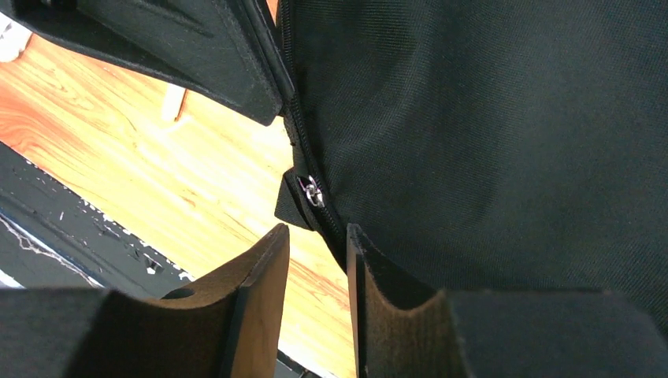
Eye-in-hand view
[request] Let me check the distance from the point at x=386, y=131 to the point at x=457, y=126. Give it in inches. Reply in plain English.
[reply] Straight-line distance, the point at x=386, y=131 to the point at x=457, y=126: 1.8 inches.
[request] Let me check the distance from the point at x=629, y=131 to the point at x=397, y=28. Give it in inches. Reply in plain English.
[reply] Straight-line distance, the point at x=629, y=131 to the point at x=397, y=28: 5.7 inches.
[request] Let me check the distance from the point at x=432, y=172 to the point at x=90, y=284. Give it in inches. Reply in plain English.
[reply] Straight-line distance, the point at x=432, y=172 to the point at x=90, y=284: 13.2 inches.
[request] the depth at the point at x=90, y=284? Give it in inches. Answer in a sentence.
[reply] In this image, the depth of the point at x=90, y=284 is roughly 12.8 inches.
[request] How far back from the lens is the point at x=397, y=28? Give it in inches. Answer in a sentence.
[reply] In camera coordinates, the point at x=397, y=28 has a depth of 7.5 inches.
